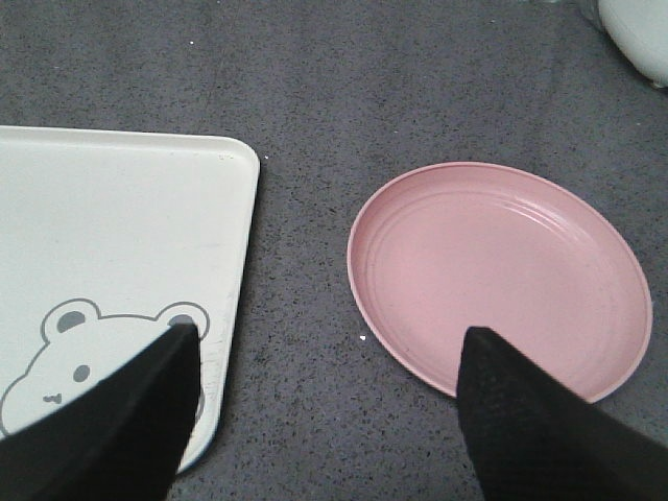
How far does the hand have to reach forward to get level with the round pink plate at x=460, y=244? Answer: 251 millimeters.
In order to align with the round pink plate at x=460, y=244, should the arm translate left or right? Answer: Right.
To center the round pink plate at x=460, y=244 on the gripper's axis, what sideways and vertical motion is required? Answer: 96 millimeters right; 74 millimeters down.
